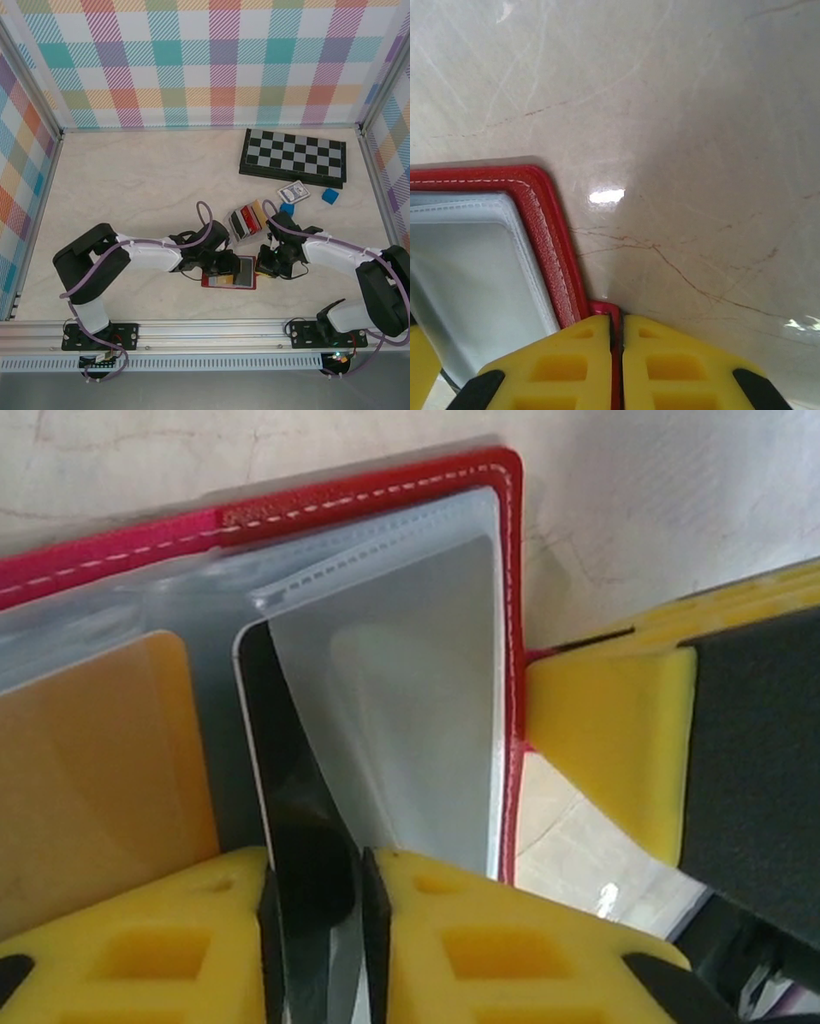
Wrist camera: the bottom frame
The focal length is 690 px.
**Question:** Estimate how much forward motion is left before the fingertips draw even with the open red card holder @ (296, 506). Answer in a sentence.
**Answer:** The forward offset of the open red card holder @ (296, 506) from the gripper's fingertips along the gripper's pointing direction is 0.02m.

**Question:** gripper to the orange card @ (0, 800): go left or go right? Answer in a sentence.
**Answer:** With the gripper as reference, the orange card @ (0, 800) sits to the left.

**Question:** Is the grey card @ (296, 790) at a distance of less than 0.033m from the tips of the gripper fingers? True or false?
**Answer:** true

